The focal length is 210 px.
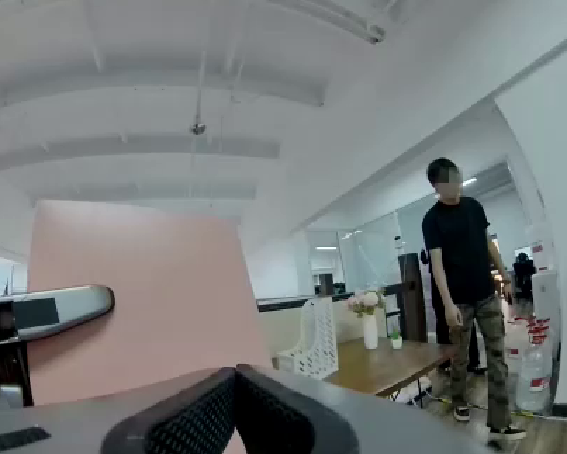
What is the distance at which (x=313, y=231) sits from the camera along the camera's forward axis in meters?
4.828

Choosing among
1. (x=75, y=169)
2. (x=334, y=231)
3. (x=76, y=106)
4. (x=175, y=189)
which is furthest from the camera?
(x=334, y=231)

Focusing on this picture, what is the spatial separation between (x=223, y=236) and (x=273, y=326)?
981 mm

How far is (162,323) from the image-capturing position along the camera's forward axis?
0.514ft

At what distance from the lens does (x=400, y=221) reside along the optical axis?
3.991m

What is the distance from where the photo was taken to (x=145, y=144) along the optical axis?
3023 mm

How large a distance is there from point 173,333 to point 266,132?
379.4 centimetres

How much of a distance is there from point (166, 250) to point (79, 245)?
87mm

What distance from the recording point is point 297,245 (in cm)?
420.3

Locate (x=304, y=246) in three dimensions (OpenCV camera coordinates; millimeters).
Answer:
(423, 384, 4258)

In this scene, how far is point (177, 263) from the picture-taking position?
20.0cm

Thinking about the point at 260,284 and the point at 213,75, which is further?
the point at 260,284

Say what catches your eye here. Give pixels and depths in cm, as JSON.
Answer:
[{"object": "folder", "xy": [135, 300], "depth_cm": 15.2}]

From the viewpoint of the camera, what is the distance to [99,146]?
2.643 meters

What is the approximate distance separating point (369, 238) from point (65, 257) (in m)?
5.027

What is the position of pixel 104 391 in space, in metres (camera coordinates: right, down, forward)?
(-0.132, 0.123, 0.094)

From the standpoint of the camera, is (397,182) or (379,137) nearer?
(379,137)

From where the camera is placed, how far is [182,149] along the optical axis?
129.76 inches
